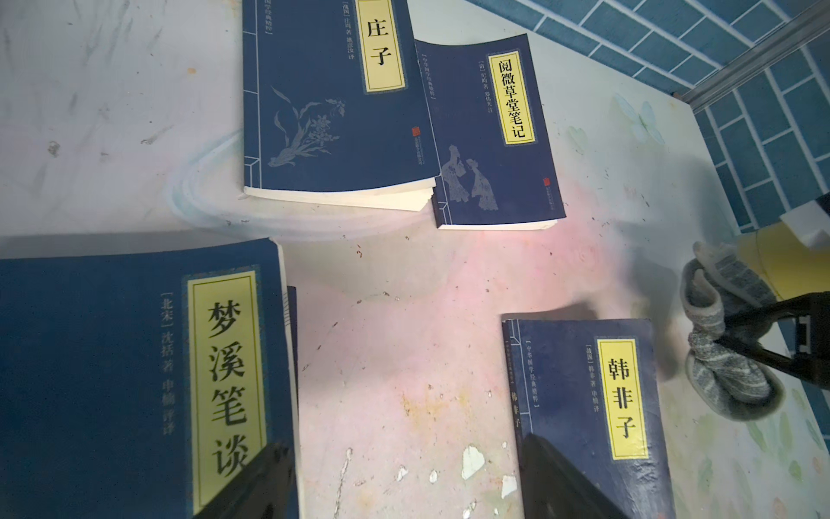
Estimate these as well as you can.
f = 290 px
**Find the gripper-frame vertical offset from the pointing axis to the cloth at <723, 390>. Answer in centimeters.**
12.2 cm down.

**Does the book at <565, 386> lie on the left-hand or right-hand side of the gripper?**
Right.

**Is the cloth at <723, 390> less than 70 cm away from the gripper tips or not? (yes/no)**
Yes.

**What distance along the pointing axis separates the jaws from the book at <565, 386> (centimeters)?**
10.8 cm.

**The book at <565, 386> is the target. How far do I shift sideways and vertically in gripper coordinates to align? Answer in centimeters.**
12.7 cm right, 9.0 cm down.

